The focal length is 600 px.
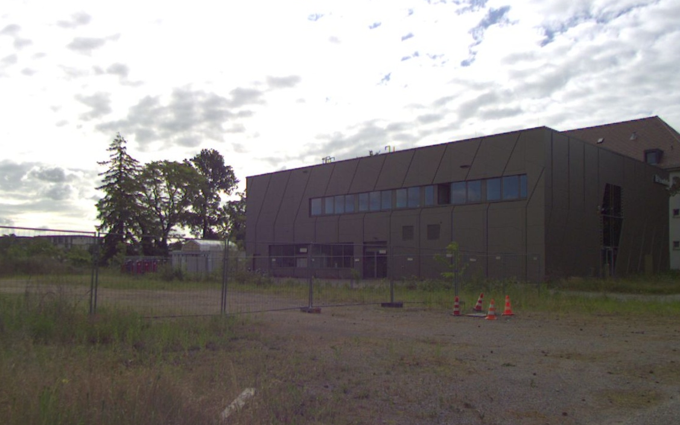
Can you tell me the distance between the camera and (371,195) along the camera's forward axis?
175 ft

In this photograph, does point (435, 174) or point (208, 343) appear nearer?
point (208, 343)

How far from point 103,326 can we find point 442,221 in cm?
3764

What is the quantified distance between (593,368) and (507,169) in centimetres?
3530

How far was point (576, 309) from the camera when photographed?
19.7m

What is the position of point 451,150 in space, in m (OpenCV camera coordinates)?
(7.91, -4.28, 45.89)

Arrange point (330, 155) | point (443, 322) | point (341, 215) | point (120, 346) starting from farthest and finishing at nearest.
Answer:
point (330, 155)
point (341, 215)
point (443, 322)
point (120, 346)

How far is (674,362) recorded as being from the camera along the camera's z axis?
10.0 metres

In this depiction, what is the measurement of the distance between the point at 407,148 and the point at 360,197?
6.13 metres

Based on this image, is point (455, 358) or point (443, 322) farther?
point (443, 322)

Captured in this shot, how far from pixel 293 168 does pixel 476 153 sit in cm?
1785

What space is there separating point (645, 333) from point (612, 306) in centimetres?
773

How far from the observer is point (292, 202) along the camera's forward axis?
56186mm

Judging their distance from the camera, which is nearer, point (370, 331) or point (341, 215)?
point (370, 331)

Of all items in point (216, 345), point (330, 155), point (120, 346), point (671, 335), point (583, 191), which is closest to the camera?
point (120, 346)

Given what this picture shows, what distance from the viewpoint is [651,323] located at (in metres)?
16.4

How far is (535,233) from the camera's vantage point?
41605 mm

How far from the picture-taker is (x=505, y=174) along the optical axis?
4327 centimetres

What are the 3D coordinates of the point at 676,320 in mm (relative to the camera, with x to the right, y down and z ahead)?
(8717, 2775, 17219)

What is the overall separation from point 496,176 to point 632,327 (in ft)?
102

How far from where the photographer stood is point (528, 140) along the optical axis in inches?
1666

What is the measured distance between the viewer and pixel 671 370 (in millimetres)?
9386

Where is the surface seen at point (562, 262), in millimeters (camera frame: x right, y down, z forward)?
(14534, 3323, 42569)
